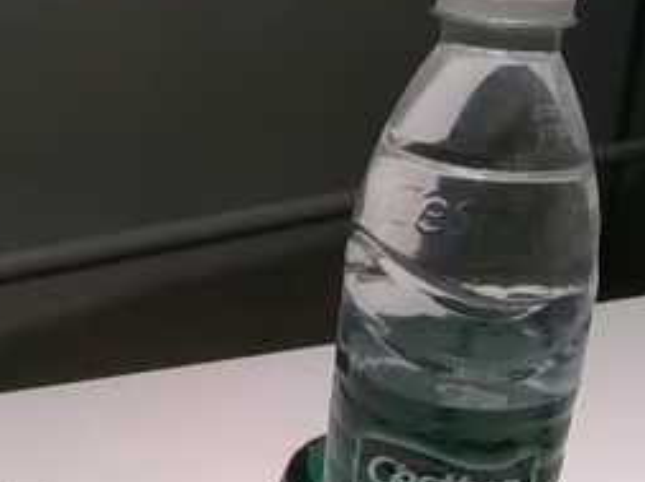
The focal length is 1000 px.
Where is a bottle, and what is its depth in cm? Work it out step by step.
Position in the image: (470, 261)
Edge pixels: (344, 305), (582, 349)
Apparent size = √((582 - 344)² + (349 - 305)²) = 242 px
True size ≈ 6.0 cm
Depth = focal length × true size / apparent size = 1000 × 6.0 / 242 = 24.8 cm
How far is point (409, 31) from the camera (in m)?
1.113
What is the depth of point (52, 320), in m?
1.023
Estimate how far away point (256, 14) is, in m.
1.005
